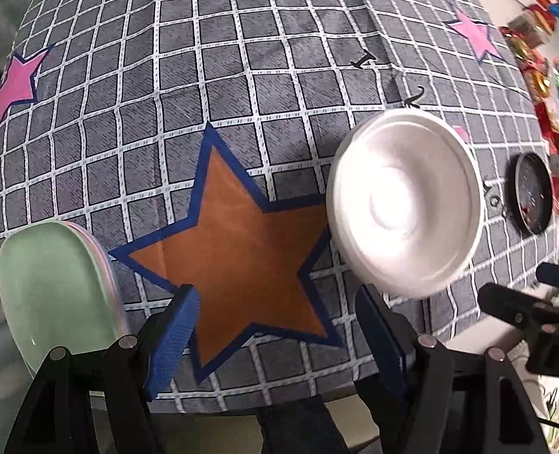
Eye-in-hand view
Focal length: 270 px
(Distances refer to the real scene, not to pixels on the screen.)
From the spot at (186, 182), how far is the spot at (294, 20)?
Best guess: 0.171 metres.
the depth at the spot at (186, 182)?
0.173 metres, roughly.
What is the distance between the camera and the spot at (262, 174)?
It's roughly 0.180 metres from the lens.
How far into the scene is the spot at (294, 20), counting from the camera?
Estimated at 0.182 metres.
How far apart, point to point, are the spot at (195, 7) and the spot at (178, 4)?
Best guess: 0.019 metres.
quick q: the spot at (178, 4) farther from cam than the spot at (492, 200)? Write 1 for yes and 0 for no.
0
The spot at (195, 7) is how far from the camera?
Maybe 0.172 metres.
